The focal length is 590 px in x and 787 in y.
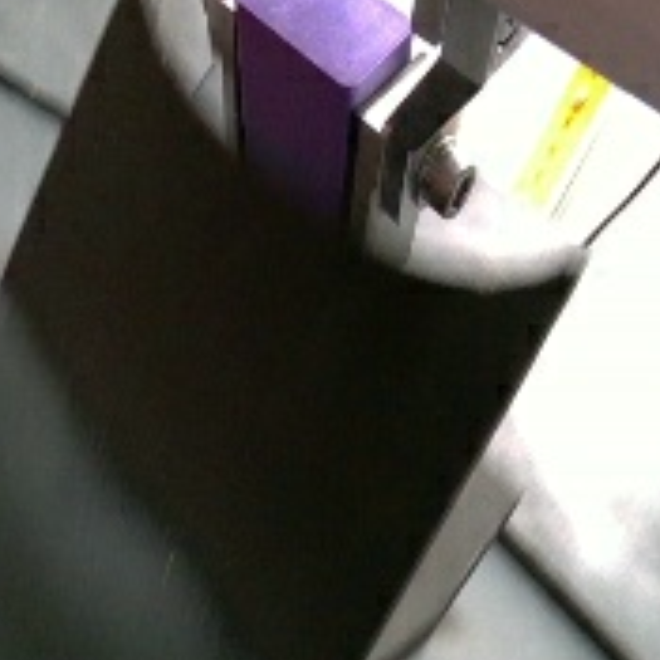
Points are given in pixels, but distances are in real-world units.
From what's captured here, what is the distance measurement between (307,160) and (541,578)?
0.777 feet

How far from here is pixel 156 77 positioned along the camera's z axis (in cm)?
13.5

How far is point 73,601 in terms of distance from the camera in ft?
0.28

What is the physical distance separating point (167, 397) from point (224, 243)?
28mm

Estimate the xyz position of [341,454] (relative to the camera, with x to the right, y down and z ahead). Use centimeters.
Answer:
(0.2, 1.7, 10.7)

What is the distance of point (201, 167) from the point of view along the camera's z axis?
12.7cm

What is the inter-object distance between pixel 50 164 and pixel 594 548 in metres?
0.28

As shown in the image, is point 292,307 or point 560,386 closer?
point 292,307

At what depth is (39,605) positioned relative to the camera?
0.08 meters

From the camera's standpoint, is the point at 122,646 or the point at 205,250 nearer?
the point at 122,646

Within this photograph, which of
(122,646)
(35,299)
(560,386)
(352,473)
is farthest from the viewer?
(560,386)

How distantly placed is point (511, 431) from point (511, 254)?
119mm

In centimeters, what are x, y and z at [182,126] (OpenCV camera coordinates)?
(-3.3, -3.4, 13.0)

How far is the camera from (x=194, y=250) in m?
0.12

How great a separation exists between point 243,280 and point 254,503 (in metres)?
0.03

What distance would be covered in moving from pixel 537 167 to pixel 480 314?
1.504ft

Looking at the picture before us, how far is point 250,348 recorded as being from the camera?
117 millimetres

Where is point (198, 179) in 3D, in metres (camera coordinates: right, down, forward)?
(-0.029, -0.025, 0.127)

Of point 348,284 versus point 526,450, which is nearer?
point 348,284

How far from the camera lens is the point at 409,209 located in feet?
0.40

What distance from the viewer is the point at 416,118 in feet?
0.37

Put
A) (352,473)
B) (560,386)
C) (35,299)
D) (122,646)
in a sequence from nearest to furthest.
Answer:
(122,646) < (352,473) < (35,299) < (560,386)

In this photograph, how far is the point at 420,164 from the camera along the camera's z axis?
0.377 ft
